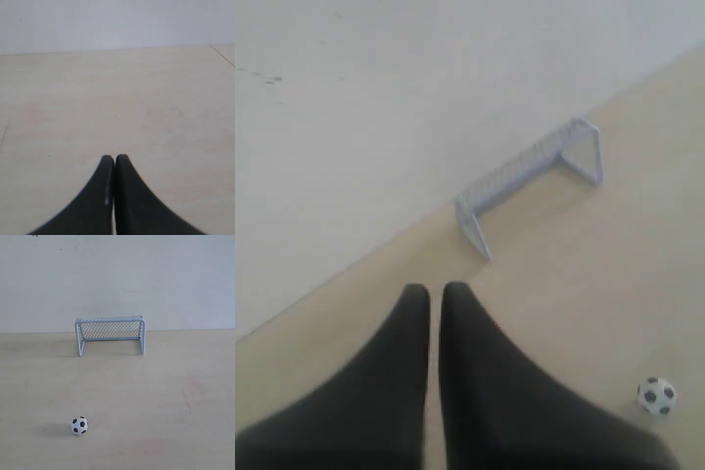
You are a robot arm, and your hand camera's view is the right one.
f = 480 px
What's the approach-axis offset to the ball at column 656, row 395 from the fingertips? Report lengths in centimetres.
27.5 cm
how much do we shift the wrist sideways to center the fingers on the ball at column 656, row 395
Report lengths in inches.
right 8.2 in
